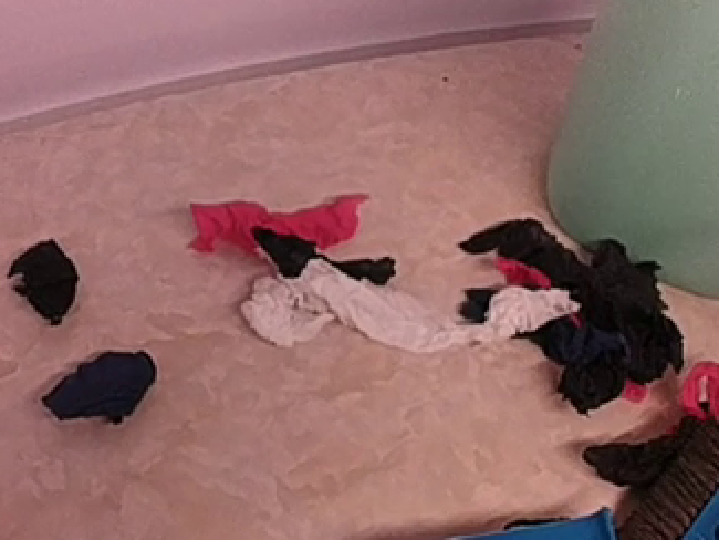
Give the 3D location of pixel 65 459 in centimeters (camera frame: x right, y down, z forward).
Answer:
(-15.1, 9.5, 37.3)

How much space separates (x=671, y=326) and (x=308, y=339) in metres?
0.228

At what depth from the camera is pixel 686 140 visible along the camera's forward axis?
43.4 cm

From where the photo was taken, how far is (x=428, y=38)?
0.701 m

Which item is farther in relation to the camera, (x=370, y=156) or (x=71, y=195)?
(x=370, y=156)

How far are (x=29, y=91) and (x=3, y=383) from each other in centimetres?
25.5

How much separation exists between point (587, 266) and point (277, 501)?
0.271 metres

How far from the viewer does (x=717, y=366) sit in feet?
1.495

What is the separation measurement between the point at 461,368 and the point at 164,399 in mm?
171

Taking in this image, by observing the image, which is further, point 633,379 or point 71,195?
point 71,195

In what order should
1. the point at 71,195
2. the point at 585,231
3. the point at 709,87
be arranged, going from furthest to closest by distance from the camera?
the point at 585,231, the point at 71,195, the point at 709,87

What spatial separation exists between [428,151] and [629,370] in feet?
0.732

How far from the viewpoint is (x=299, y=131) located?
1.851 feet

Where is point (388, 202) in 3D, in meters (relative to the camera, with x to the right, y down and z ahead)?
(0.020, -0.046, 0.532)

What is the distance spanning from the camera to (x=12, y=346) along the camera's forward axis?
410 millimetres

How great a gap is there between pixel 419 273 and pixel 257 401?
139mm

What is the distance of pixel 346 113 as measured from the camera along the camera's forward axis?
1.927ft

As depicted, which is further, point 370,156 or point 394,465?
point 370,156

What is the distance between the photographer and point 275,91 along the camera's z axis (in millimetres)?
590

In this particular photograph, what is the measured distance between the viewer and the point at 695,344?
0.499 m

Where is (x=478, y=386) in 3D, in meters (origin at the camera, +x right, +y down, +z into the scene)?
(0.069, 0.067, 0.447)

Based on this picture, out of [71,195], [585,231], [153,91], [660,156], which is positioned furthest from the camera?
[153,91]

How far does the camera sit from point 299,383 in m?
0.427
